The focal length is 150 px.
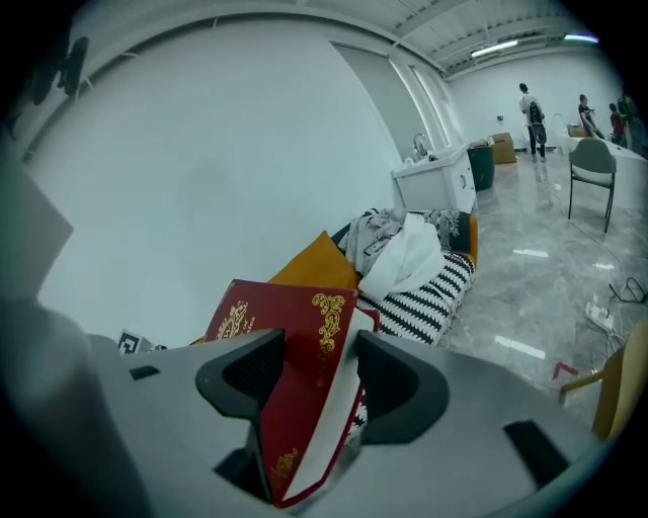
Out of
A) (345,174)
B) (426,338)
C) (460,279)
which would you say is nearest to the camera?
(426,338)

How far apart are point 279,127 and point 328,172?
39.5 cm

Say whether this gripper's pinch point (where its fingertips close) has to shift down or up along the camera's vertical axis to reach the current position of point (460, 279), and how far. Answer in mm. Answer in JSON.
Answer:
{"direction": "down", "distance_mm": 47}

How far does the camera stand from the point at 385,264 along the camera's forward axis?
63.7 centimetres

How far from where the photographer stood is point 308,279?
709 millimetres

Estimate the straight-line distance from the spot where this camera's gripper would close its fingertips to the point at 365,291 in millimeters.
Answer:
614

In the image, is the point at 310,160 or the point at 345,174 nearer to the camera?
the point at 310,160

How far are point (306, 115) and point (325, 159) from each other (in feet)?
1.073

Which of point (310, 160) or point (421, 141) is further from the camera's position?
point (421, 141)

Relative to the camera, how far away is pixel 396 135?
4.376 ft

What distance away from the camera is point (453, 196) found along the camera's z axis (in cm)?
87.6

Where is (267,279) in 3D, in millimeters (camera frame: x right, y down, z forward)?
(-302, 117, 770)

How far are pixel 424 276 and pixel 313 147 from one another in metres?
0.941

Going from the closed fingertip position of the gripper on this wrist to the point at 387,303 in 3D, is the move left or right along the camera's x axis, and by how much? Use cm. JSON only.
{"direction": "right", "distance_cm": 29.0}

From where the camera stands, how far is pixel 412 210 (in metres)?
0.888

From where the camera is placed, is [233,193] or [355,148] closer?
[233,193]

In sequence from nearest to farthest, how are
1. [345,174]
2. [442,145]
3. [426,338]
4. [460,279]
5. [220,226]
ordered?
[426,338]
[460,279]
[220,226]
[345,174]
[442,145]

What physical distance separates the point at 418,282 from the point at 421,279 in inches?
0.75

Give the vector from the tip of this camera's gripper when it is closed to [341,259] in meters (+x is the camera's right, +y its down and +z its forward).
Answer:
(0.093, -0.043, 0.683)

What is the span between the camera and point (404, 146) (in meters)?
1.373

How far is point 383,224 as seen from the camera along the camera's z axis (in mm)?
871

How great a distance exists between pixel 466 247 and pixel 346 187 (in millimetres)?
785

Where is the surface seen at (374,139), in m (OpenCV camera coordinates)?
(0.400, -0.972, 1.034)

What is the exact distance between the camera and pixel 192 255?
0.585 m

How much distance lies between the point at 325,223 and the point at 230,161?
2.032ft

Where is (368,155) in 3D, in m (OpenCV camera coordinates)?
(0.327, -0.783, 1.018)

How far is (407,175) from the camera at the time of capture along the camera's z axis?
1.068 m
